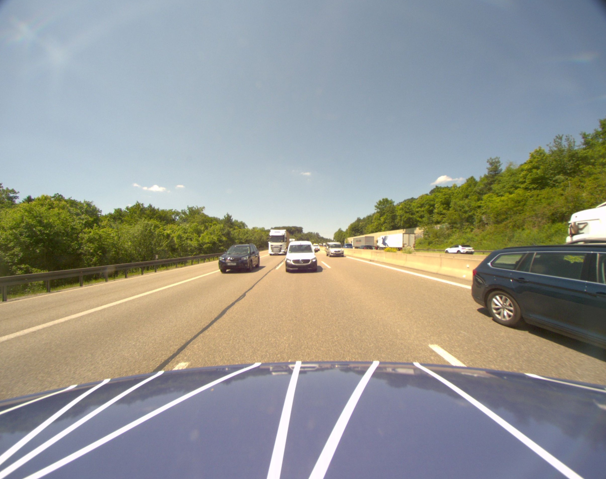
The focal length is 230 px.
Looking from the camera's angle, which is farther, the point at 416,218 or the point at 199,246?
the point at 416,218

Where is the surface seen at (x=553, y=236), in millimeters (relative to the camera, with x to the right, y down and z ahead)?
(33401, -325, 31334)

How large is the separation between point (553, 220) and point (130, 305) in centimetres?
4895

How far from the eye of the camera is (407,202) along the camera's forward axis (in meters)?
71.3

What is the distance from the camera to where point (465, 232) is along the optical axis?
4891 cm

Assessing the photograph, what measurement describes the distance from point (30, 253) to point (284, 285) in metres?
15.4

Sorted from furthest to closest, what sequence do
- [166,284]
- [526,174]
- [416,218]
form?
[416,218] → [526,174] → [166,284]

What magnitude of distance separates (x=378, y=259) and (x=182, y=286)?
14.9m

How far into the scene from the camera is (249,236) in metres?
68.7

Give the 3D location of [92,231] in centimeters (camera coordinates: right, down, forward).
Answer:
(-1806, -64, 1934)

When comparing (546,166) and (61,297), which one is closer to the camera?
(61,297)

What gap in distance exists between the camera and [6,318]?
566cm

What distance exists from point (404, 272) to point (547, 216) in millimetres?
36299

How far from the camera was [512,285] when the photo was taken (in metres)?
3.85

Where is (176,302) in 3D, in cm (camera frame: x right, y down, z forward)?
(-390, 195, 692)

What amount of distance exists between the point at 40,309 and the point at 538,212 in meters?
47.2

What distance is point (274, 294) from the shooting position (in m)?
7.85

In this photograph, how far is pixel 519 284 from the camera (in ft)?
12.6

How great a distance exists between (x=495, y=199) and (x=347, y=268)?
45288mm

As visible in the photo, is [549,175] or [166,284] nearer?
[166,284]

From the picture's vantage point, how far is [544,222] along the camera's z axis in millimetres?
35965

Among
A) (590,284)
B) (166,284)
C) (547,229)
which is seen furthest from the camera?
(547,229)

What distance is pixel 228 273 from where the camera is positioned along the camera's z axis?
1413 cm
